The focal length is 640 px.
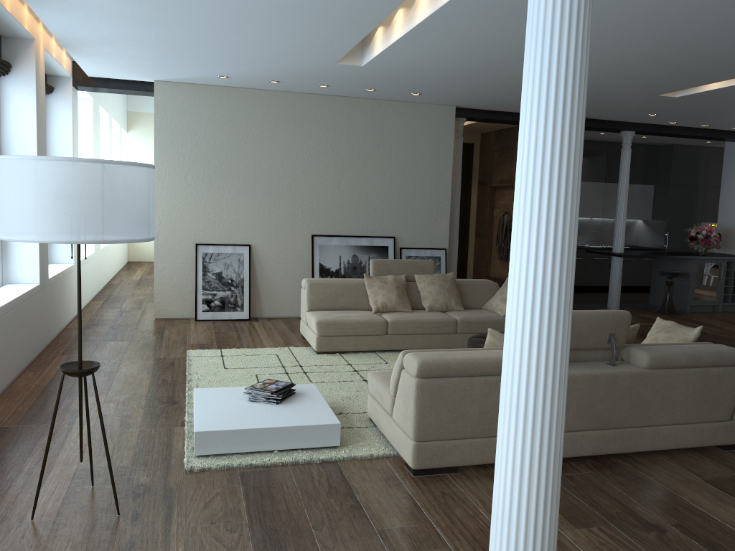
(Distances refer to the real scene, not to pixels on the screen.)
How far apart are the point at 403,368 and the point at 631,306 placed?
324 inches

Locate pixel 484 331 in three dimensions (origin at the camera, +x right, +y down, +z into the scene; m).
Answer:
(1.28, 0.61, 7.00)

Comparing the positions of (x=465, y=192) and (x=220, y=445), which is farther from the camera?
(x=465, y=192)

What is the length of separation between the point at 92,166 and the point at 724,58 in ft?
18.0

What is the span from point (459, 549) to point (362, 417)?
179cm

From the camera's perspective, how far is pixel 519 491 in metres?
1.68

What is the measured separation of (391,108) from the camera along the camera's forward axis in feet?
28.5

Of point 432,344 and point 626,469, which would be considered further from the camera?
point 432,344

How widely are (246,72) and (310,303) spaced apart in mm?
2702

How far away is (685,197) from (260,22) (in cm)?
1061

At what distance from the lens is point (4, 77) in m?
5.96

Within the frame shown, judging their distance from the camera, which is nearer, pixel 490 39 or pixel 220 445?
pixel 220 445

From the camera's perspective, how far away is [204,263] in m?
8.22

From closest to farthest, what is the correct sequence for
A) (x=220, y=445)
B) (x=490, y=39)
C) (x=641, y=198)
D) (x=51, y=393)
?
(x=220, y=445), (x=51, y=393), (x=490, y=39), (x=641, y=198)

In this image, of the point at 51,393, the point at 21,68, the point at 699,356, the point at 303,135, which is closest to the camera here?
the point at 699,356

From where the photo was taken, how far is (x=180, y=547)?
2.89 meters

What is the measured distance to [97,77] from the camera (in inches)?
307

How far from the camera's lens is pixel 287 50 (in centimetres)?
605

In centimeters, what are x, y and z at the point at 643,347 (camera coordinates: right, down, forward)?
(184, 48, 424)

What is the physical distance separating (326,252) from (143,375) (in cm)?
355

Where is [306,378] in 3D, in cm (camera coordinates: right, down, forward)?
(-54, 91, 564)

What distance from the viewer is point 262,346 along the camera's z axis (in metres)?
6.91

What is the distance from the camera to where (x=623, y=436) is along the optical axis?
4068 mm
